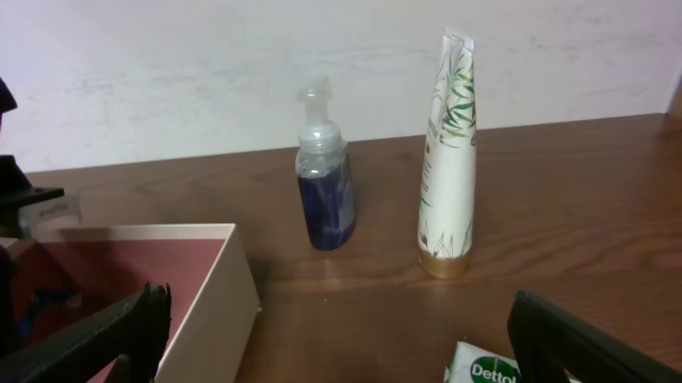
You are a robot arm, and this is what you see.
Question: Moving the bottle at (323,166) so it sits at the small green-and-white Dettol packet at (480,366): farther from the camera, or closer to the camera? Return JSON.
Answer: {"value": "closer"}

Question: From the camera's perspective, does the hand sit right or left of the bottle at (323,166)? Return JSON.
Answer: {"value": "right"}

Question: is the robot's gripper to the right of the small green-and-white Dettol packet at (480,366)? Return JSON.
Answer: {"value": false}

Question: In the photo, which way is away from the small green-and-white Dettol packet at (480,366) for the gripper, vertically speaking? Return JSON.
Answer: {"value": "up"}

